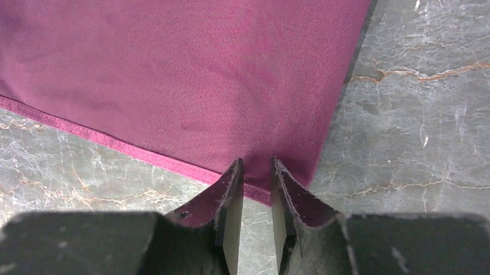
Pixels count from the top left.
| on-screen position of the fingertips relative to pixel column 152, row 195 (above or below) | above |
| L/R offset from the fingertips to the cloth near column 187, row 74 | 4 cm left |
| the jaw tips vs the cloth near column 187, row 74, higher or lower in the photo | lower |
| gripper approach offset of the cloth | 4 cm |
